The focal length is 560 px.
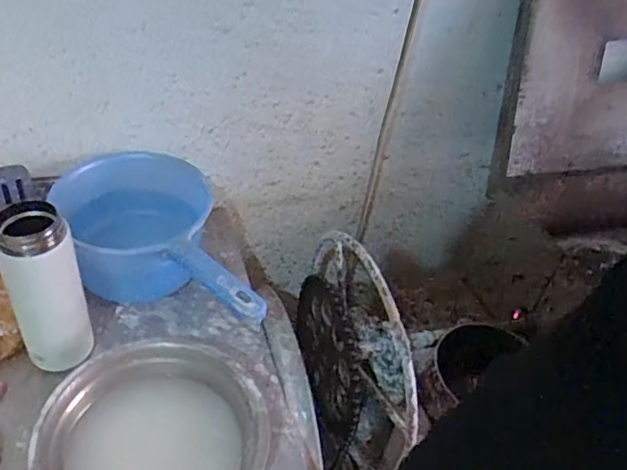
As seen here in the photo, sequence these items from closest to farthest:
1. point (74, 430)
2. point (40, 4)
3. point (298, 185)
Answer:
1. point (74, 430)
2. point (40, 4)
3. point (298, 185)

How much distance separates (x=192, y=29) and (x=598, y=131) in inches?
23.80

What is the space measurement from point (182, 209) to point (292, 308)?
1.199 ft

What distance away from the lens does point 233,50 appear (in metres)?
0.646

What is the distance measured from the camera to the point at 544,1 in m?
0.687

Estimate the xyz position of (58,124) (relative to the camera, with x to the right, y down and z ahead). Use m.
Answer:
(-0.305, -0.132, 0.646)

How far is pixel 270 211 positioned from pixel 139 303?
0.264 metres

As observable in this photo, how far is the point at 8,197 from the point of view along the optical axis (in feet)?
2.032

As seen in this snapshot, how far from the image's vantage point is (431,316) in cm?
85.8

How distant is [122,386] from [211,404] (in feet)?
0.280

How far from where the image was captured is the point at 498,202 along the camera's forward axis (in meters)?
0.917

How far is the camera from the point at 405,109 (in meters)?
0.819

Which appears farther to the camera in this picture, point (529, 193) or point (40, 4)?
point (529, 193)

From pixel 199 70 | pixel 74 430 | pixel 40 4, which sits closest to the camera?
pixel 74 430

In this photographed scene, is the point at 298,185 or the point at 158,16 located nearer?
the point at 158,16

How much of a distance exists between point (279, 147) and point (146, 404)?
395mm

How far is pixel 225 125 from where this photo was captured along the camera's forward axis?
716 mm

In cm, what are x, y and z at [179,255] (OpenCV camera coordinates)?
(-13.9, 2.1, 56.8)

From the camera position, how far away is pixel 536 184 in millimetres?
841

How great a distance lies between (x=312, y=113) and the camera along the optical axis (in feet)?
2.473

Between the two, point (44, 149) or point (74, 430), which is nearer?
point (74, 430)

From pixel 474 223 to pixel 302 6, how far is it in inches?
19.12

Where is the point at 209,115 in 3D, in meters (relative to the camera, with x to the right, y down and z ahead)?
(-0.133, -0.152, 0.701)
